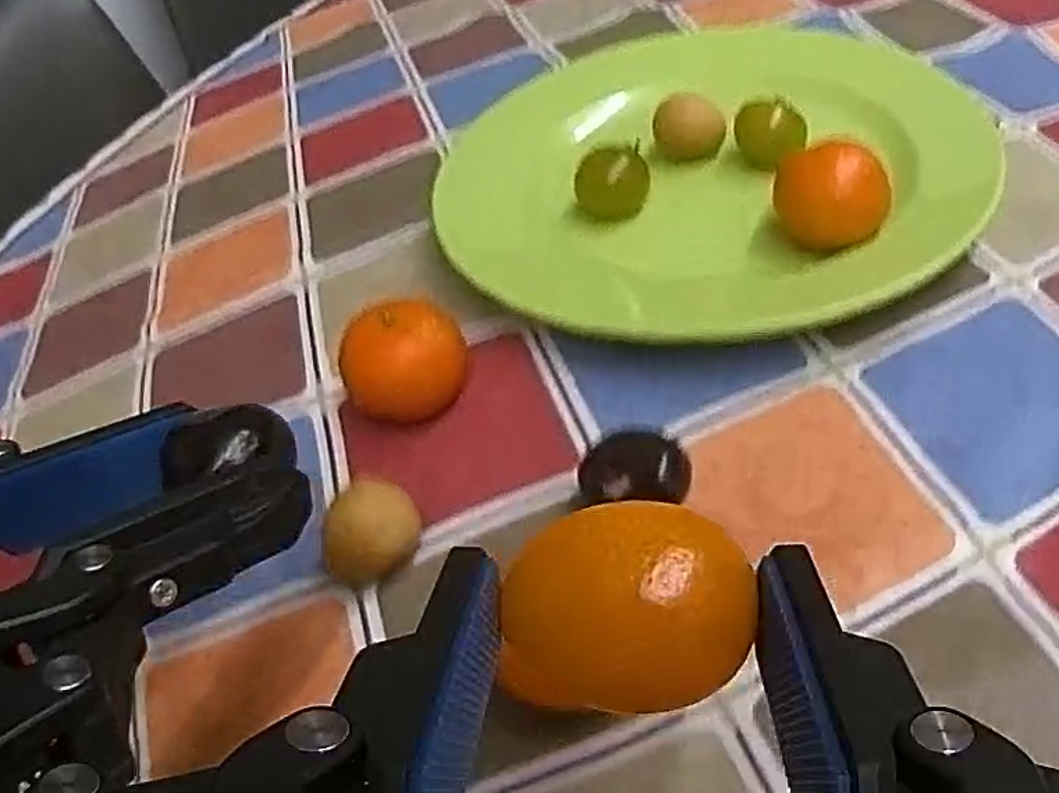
If the photo were rotated 90 degrees counterclockwise, would the orange near (625,607) appear below or above the small tan fruit near (370,532)?
Answer:
above
Which of the orange near (625,607) or the tangerine near (834,192) could a straight wire from the camera reach only using the longer length?
Answer:
the tangerine
If the camera focused exactly on the orange near (625,607), would the tangerine near (834,192) be blurred because it lies in front of the focus or behind the focus?
Answer:
behind the focus
Which direction, right or left as seen in the image, should the orange near (625,607) be nudged to get it farther from the small tan fruit near (370,532)?
Answer:
right
To reach the tangerine near (834,192) from the image centre, should the gripper move away from or towards the image's left edge?
Answer:
away from
